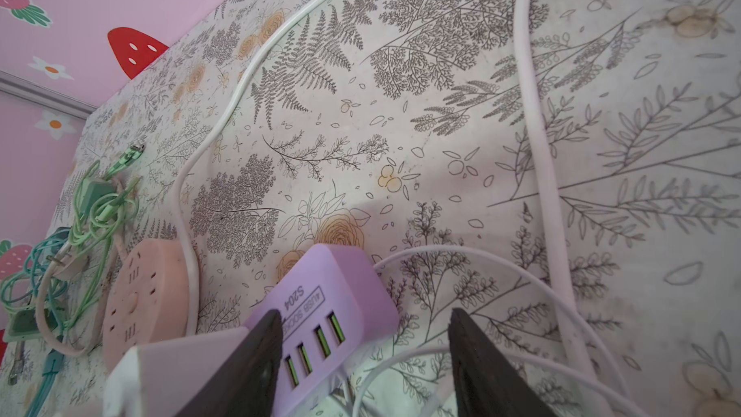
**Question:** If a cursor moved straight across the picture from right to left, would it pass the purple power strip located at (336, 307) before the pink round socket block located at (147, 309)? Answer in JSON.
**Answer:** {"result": "yes"}

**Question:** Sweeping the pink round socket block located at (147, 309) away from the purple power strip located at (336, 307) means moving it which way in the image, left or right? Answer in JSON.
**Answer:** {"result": "left"}

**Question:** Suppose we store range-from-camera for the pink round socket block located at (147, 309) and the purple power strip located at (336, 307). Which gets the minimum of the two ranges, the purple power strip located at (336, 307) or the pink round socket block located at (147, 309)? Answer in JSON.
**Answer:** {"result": "the purple power strip"}

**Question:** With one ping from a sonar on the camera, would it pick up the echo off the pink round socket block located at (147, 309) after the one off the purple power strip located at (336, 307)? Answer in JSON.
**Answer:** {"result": "yes"}

